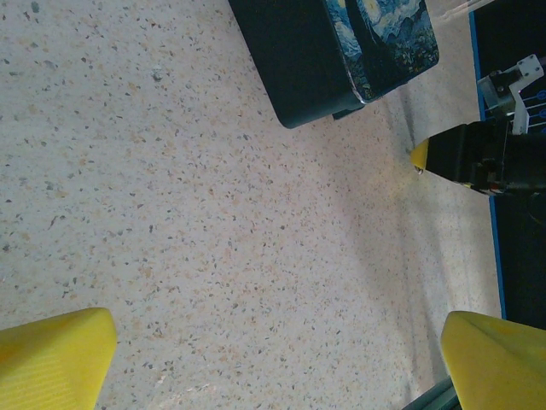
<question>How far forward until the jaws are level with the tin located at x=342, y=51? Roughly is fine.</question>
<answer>I'd say 6 in.</answer>
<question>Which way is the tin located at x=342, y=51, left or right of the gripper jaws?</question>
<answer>Right, that's it.</answer>
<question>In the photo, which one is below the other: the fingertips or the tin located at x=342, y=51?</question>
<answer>The fingertips appear below the tin located at x=342, y=51 in the photo.</answer>
